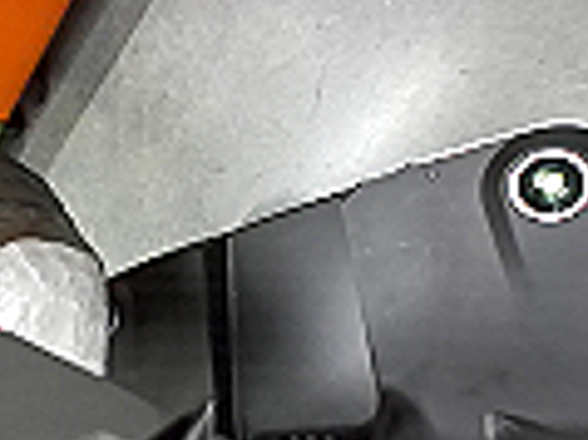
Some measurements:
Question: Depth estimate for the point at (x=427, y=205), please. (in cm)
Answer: 38.9

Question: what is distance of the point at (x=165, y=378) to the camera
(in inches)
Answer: 21.1

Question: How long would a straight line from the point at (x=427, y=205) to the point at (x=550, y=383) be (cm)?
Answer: 16.2

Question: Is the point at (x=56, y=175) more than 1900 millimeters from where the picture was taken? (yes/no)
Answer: no

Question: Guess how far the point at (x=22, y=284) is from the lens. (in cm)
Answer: 33.7

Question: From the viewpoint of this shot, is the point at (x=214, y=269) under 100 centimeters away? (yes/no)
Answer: yes

